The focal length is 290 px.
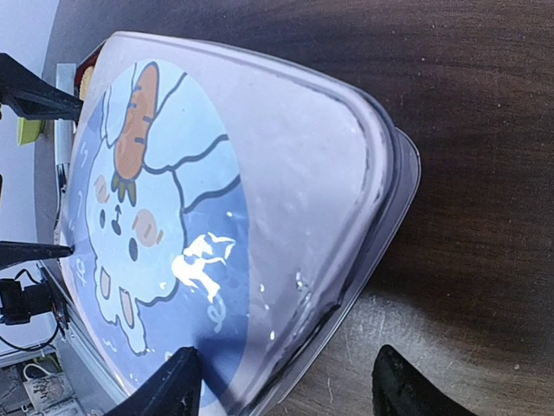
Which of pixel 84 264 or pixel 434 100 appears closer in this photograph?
pixel 434 100

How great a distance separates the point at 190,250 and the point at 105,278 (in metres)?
0.075

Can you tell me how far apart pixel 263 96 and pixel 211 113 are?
1.8cm

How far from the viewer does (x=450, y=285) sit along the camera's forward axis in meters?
0.104

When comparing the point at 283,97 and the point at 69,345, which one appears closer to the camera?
the point at 283,97

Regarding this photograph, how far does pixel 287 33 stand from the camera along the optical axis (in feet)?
0.445

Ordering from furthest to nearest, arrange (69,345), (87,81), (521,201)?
(69,345), (87,81), (521,201)

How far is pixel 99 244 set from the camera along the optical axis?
0.126 m

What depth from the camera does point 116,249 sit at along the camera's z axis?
115 mm

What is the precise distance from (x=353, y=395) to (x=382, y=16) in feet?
0.614

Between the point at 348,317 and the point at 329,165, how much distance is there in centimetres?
9.4

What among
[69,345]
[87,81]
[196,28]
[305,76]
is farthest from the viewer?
[69,345]

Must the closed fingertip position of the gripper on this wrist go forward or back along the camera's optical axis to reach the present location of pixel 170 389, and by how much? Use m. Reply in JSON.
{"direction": "back", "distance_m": 0.026}

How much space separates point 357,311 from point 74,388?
891 millimetres

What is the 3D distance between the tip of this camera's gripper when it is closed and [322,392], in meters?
0.072

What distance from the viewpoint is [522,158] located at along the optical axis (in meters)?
0.084

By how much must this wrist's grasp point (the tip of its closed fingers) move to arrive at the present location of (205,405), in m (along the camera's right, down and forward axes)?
(-0.029, 0.018, -0.004)

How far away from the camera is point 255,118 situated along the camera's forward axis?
0.235 ft

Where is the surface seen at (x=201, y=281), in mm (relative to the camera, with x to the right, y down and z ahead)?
(-24, 23, 85)

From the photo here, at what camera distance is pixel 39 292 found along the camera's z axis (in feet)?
1.423

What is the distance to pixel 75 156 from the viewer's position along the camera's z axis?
0.485ft

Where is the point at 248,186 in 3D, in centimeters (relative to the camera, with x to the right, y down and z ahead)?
(-0.8, -0.5, 7.3)

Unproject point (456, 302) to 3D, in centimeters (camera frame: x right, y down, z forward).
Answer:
(7.2, 4.0, 10.2)

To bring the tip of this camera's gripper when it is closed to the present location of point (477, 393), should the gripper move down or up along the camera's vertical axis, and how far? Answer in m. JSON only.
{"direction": "down", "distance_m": 0.032}

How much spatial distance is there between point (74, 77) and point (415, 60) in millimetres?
341

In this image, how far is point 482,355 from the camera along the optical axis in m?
0.095

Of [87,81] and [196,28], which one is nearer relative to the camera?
[196,28]
